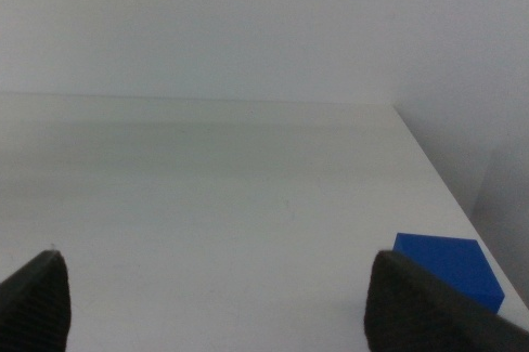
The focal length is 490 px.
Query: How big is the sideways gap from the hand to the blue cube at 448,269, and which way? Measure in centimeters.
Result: 13.8 cm to the right
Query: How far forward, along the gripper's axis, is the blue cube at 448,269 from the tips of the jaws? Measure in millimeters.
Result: Approx. 142 mm
